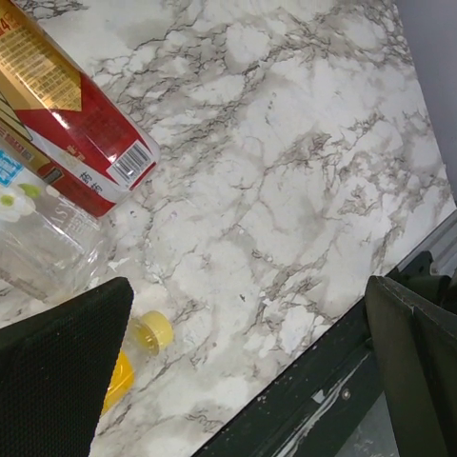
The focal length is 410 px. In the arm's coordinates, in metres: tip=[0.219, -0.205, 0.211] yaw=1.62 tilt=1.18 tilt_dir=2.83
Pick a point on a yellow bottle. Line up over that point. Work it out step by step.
Yellow bottle: at (149, 332)
Where the gripper would land: (72, 296)
Offset right in the image ≈ 0.047 m
Offset up in the image ≈ -0.026 m
Image right, in the arm's axes = (cos(yaw), sin(yaw)) = (cos(1.62), sin(1.62)) = (-0.049, 0.999)
Image up, in the arm's axes = (-sin(yaw), cos(yaw)) = (-0.999, -0.049)
Move = offset right · image right + offset up · image up = 0.047 · (-0.049, 0.999) + (-0.026) · (-0.999, -0.049) = (0.024, 0.048) m
Goal = tip + move = (0.219, -0.205) + (0.024, 0.048) = (0.243, -0.157) m
Length of the move = √(0.024² + 0.048²) = 0.054 m
Already lined up (within 0.02 m)? 0.054 ≥ 0.02, so no
